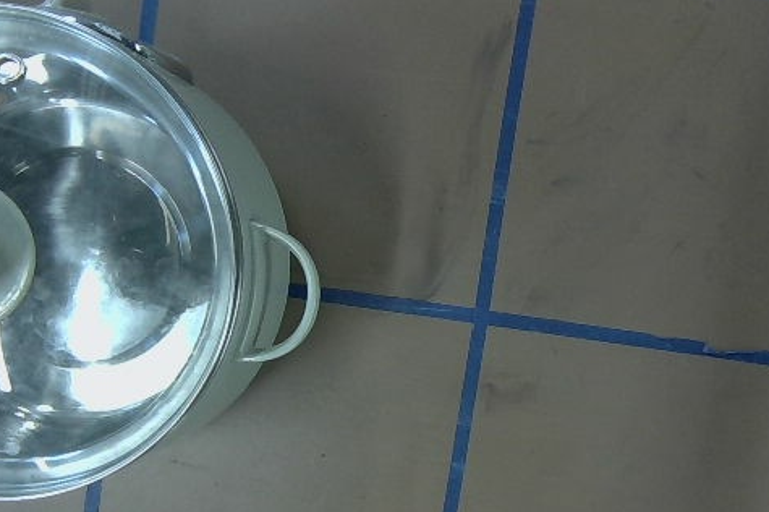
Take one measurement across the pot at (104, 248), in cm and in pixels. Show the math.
Real size ≈ 21.4 cm
Edge pixels: (115, 29), (115, 469)
Size in pixels = 469 - 29 = 440 px
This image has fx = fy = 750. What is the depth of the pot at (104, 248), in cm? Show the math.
Depth = focal length · real size / size in pixels = 750 · 21.4 / 440 = 36.5 cm
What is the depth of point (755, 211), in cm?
49.8
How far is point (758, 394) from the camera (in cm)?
51.0
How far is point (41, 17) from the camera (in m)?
0.349
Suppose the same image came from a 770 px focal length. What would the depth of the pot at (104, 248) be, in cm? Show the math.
Depth = focal length · real size / size in pixels = 770 · 21.4 / 440 = 37.5 cm
